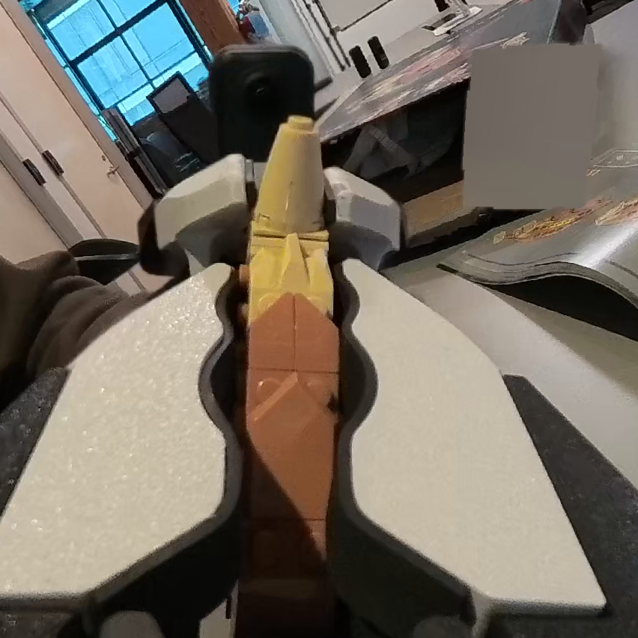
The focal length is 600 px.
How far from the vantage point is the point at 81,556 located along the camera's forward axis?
0.217ft

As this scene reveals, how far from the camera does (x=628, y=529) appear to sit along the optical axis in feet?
0.24

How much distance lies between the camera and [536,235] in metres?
0.34

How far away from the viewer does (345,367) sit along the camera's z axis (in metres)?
0.10

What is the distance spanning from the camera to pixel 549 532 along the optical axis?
7.3 centimetres

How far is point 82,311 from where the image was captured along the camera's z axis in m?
0.37
